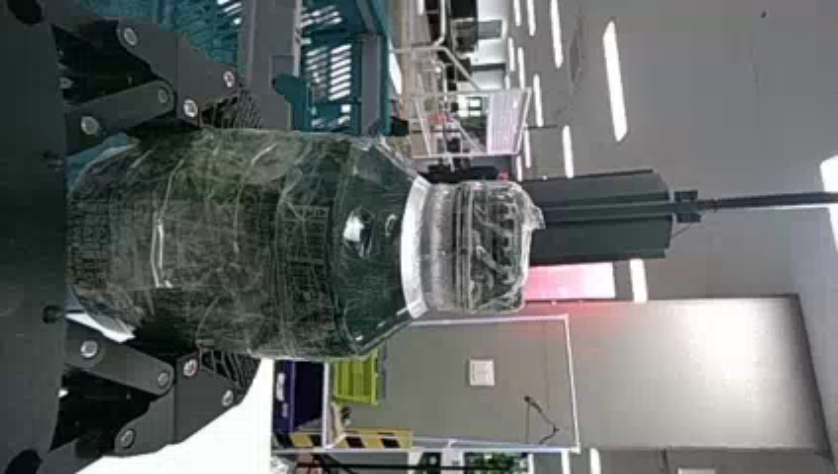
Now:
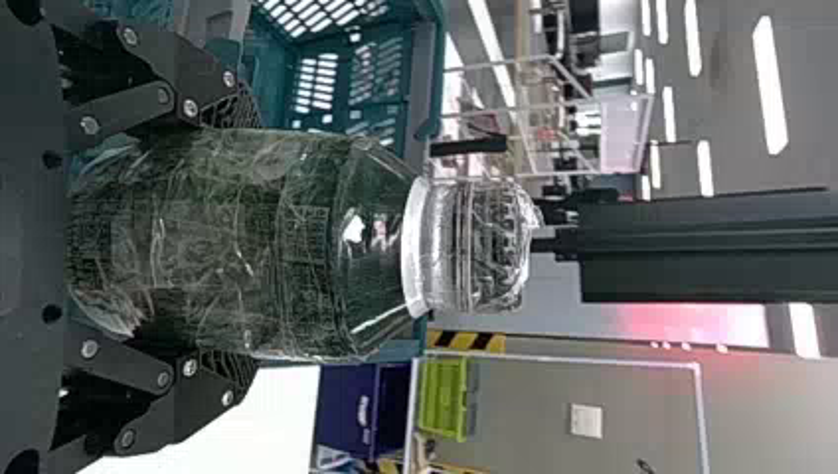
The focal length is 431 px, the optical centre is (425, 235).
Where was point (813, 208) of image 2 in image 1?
[645, 186]
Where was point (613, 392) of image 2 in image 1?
[503, 345]
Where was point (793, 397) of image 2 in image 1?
[632, 333]
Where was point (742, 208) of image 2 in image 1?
[598, 186]
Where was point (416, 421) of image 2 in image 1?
[331, 391]
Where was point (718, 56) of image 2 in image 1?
[577, 51]
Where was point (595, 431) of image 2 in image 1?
[490, 380]
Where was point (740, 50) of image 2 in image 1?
[593, 48]
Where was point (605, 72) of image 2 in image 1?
[482, 56]
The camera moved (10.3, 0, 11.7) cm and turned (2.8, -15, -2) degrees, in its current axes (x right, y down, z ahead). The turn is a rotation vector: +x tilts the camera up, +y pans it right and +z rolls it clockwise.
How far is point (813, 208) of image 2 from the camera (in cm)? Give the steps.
Same point in image 1: (645, 186)
Lens distortion: small
Corrected for the turn = (645, 186) rotated by (-2.8, 15, 2) degrees = (814, 211)
Shift in y = 211 - 208 = 3 px, too small to triangulate
Depth ≈ 118.1 cm
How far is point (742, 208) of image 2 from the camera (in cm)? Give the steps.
Same point in image 1: (598, 186)
Lens distortion: small
Corrected for the turn = (598, 186) rotated by (-2.8, 15, 2) degrees = (749, 210)
Shift in x = 749 - 742 = 7 px, too small to triangulate
Depth ≈ 124.8 cm
